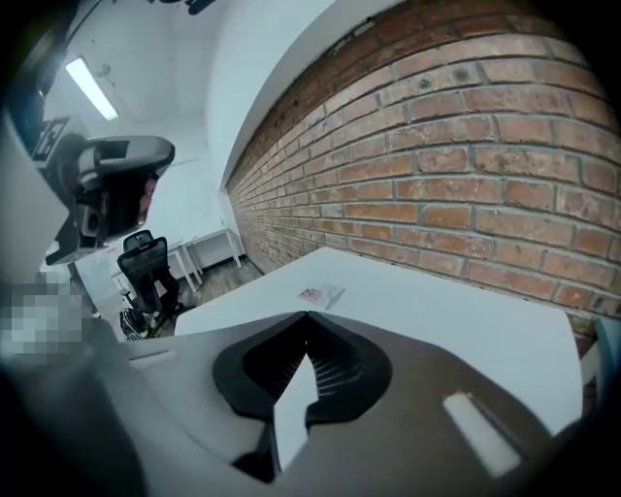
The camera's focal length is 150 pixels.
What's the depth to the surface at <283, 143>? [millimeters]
Its depth is about 607 mm.
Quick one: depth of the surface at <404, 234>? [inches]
About 13.5 in from the camera.
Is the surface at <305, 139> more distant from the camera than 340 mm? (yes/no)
Yes.
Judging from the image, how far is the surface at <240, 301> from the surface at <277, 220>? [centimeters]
That's roughly 66.7 cm.
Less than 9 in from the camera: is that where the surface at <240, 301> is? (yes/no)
No.
